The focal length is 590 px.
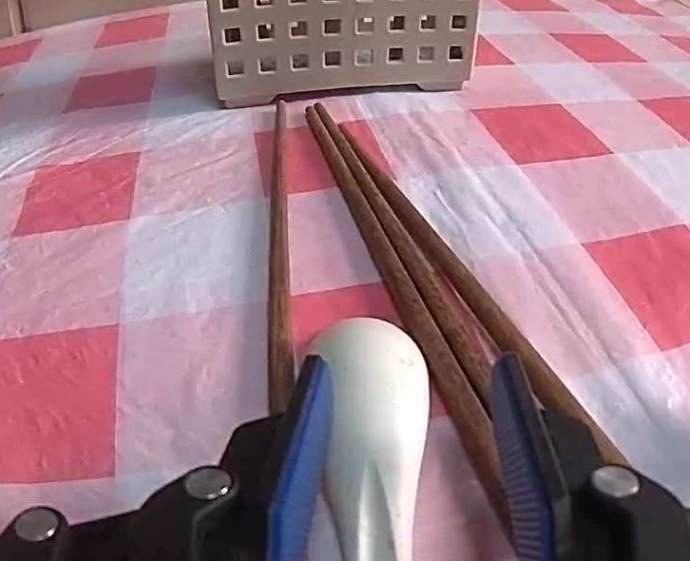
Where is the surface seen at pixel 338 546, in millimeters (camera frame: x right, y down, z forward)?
(-3, 64, 131)

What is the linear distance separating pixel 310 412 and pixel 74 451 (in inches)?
3.48

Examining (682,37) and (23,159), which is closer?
(23,159)

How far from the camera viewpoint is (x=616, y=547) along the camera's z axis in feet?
0.221

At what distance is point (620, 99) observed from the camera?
1.017 ft

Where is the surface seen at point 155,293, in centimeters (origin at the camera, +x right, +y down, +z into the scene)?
(-6.6, 0.5, 19.7)

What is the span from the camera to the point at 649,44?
391 millimetres

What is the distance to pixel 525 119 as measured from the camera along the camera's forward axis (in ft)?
0.944

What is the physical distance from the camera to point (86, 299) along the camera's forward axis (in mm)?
195

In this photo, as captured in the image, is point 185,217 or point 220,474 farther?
point 185,217

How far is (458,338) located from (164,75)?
0.263 metres

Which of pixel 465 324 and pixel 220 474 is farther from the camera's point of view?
pixel 465 324

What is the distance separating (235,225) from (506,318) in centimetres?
10.8

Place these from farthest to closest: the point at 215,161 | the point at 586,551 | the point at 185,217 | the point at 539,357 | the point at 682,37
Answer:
the point at 682,37 → the point at 215,161 → the point at 185,217 → the point at 539,357 → the point at 586,551

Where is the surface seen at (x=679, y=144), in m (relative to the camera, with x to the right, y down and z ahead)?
(0.178, -0.071, 0.272)

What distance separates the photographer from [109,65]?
1.168ft

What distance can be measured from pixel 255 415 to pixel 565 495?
3.94 inches

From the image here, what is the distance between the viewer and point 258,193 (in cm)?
23.9

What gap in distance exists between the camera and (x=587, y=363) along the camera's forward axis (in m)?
0.168

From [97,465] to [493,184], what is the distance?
18.5 cm

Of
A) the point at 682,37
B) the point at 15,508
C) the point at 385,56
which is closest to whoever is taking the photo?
the point at 15,508

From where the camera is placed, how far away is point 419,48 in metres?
0.291

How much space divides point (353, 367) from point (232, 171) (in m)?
0.130
